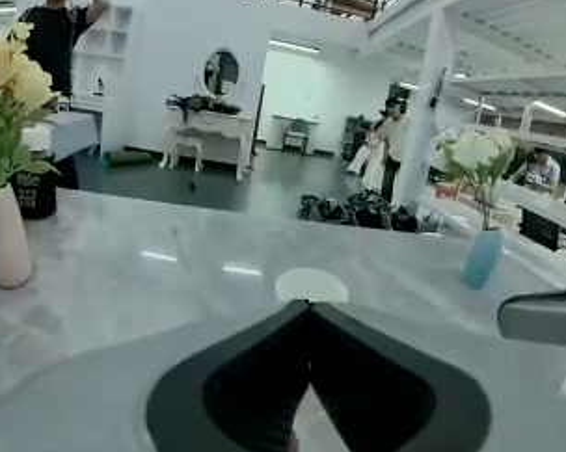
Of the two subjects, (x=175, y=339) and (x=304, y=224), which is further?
(x=304, y=224)

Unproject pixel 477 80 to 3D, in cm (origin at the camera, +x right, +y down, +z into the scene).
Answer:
(169.5, -120.4, 188.0)

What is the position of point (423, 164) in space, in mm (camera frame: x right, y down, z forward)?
(1502, -619, 2728)

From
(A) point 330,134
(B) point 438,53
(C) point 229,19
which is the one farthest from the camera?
(A) point 330,134

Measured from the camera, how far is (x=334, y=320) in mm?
94

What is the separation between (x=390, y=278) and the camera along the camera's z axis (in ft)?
1.63

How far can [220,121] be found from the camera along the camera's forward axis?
9.737 feet

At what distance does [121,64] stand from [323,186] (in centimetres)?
295.3

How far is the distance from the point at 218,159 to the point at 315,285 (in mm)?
3269

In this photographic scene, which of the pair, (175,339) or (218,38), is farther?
(218,38)

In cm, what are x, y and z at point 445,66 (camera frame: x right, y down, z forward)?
(171.5, -163.2, 233.5)

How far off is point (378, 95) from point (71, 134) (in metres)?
5.37

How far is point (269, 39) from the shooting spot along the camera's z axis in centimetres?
305.6

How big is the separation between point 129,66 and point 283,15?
106.35 inches

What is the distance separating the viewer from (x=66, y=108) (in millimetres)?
1320

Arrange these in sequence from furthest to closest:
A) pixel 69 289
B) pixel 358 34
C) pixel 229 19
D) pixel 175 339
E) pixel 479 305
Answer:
pixel 358 34 → pixel 229 19 → pixel 479 305 → pixel 69 289 → pixel 175 339

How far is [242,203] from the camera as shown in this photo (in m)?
2.66

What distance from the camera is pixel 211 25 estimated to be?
2.85 meters

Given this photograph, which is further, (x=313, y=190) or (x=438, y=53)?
(x=313, y=190)

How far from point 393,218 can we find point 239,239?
2276 millimetres

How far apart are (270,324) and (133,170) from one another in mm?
3318

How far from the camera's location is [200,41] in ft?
9.53

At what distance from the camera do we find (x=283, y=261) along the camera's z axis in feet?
1.64
